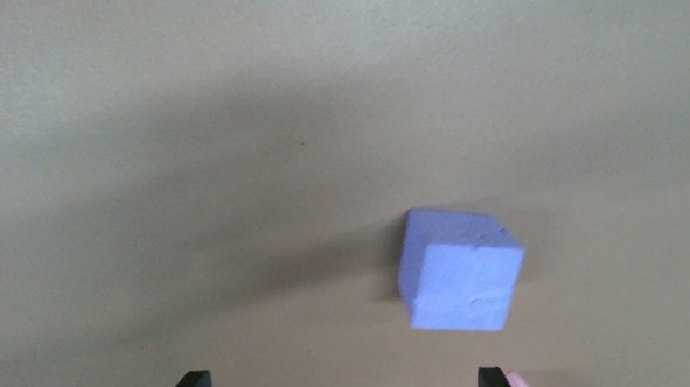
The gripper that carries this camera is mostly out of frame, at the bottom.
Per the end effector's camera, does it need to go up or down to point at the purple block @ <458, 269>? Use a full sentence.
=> In the wrist camera image, pointing straight at the purple block @ <458, 269> requires the gripper to move up.
